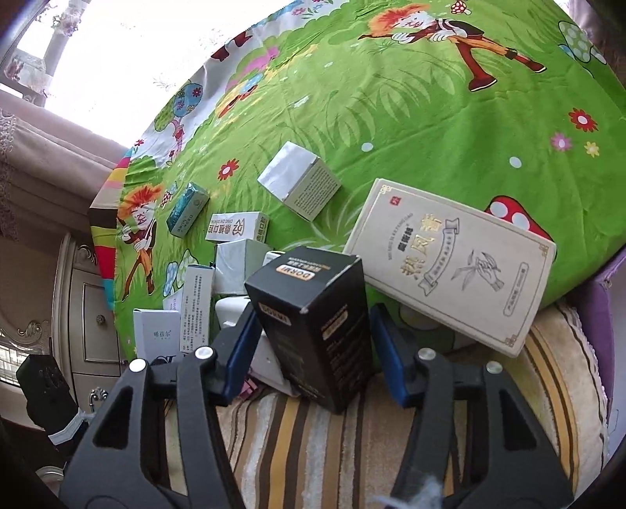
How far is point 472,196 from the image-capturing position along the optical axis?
134mm

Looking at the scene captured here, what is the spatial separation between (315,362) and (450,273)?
0.068m

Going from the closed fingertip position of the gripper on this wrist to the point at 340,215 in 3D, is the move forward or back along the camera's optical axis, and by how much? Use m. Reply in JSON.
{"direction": "forward", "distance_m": 0.056}

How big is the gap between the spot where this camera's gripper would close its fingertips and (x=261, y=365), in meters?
0.055

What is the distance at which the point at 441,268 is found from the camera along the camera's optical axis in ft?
0.298

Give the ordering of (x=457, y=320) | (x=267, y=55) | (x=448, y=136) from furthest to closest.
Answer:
(x=267, y=55) > (x=448, y=136) > (x=457, y=320)

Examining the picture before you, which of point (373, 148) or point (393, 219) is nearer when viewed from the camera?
point (393, 219)

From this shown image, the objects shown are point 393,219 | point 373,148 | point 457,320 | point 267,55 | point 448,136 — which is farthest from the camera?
point 267,55

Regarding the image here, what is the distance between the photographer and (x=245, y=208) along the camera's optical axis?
247 mm

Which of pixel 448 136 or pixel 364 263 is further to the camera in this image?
pixel 448 136

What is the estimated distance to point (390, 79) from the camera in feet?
0.643

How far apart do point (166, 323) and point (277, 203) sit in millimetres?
156

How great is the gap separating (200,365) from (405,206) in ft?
0.354

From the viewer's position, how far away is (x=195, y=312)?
168mm

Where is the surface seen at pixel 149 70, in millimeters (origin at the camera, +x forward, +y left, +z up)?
(378, 430, 445)

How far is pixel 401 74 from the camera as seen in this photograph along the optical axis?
0.191 m

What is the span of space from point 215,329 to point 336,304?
0.422 feet

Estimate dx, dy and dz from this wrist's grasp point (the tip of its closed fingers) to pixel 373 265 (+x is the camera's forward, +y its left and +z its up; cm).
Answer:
(-2.1, -2.4, 2.7)

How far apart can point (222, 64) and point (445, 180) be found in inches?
21.38

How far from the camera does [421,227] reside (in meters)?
0.100

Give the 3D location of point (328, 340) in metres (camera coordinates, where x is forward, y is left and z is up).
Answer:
(0.091, -0.005, -0.039)

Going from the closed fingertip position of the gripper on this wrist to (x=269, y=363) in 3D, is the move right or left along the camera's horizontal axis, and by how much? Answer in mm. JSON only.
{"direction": "left", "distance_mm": 30}

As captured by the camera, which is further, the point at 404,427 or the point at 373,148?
the point at 373,148

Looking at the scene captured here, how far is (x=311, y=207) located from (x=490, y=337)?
0.486 feet

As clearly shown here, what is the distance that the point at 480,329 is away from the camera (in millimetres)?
76

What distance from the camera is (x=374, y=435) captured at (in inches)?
3.53

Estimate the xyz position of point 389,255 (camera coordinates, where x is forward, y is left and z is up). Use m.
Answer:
(0.105, -0.033, -0.005)
